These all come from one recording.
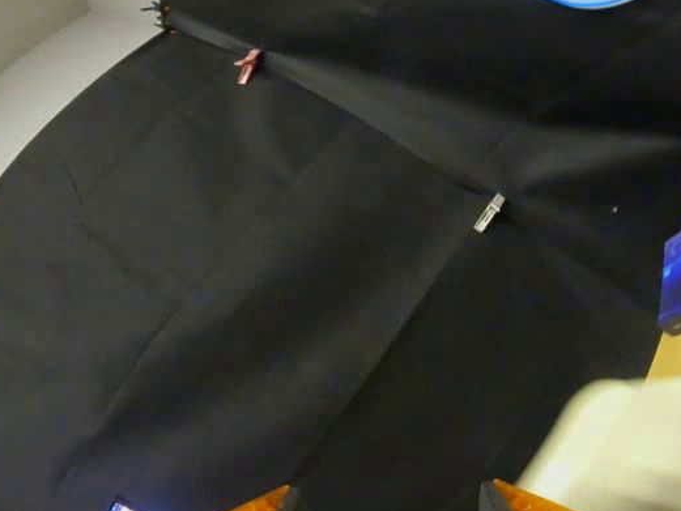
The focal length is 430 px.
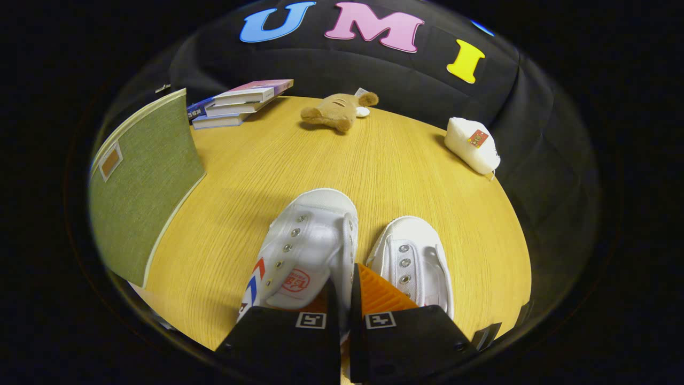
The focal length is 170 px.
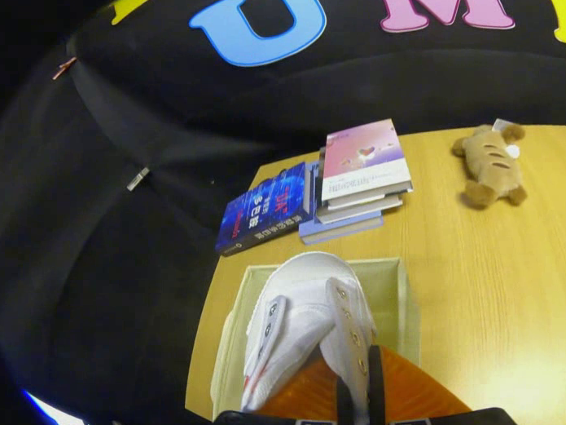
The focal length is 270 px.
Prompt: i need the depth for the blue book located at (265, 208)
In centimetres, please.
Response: 57.7 cm.

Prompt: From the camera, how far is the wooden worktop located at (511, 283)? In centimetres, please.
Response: 26.7 cm.

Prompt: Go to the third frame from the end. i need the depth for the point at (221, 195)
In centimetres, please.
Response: 85.1 cm.

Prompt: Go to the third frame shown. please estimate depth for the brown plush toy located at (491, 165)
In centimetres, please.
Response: 35.7 cm.

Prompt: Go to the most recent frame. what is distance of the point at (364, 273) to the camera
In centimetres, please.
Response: 26.7 cm.

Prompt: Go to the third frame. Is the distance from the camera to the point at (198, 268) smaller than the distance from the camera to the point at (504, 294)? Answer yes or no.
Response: No.

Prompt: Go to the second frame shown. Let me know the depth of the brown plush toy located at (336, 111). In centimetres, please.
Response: 33.7 cm.

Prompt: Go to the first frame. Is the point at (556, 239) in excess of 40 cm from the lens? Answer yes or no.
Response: Yes.

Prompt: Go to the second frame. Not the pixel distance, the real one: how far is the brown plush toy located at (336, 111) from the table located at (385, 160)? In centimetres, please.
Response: 16.5 cm.

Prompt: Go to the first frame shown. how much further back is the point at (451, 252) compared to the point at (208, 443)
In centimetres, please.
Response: 19.3 cm.

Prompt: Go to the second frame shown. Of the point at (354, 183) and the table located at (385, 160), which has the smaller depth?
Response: The point at (354, 183).

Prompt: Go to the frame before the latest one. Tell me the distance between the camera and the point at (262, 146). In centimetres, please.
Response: 30.1 cm.

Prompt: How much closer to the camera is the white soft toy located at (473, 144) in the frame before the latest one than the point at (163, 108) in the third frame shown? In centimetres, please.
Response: 42.6 cm.

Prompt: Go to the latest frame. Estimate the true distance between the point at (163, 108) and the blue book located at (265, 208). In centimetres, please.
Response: 56.2 cm.

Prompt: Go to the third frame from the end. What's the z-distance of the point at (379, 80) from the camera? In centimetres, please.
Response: 89.1 cm.

